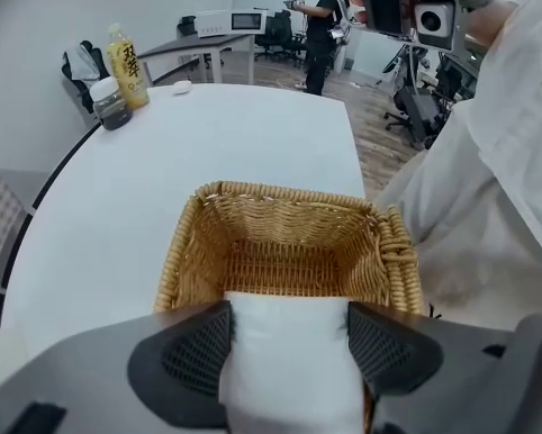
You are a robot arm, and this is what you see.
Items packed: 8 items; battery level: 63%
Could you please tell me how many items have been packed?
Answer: 8 items have been packed.
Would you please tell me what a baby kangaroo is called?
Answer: A joey
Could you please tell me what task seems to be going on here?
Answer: Moving an item at a basket
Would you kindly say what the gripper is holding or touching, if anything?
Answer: The gripper is holding a smooth white object between its two dark pads.
Which has more distance from the camera: point (x=300, y=143) or the open wicker box at pixel (x=268, y=191)?
Answer: Point (x=300, y=143)
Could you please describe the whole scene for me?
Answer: A gripper with dark pads is at a woven basket on a white table with a rounded edge. A yellow bottle and a dark container with a white lid stand towards the far side of the table. Behind it are a wooden-looking floor, office chairs, another table and a person in dark clothes.
